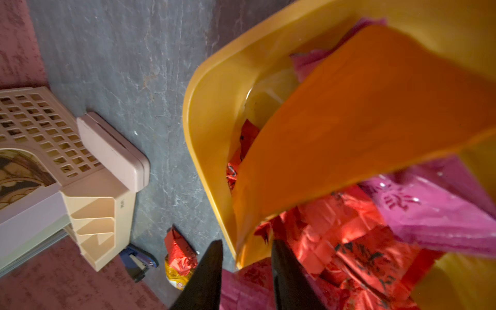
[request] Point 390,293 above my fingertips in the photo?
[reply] no
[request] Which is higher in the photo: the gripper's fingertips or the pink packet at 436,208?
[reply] the pink packet at 436,208
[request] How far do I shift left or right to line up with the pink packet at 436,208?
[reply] right 9.0 centimeters
